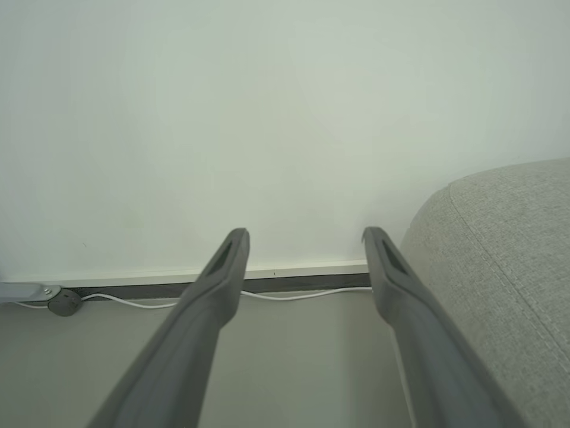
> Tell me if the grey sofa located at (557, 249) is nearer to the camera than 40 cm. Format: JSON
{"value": true}
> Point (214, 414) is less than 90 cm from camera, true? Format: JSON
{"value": true}
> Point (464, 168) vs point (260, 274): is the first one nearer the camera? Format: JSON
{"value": true}
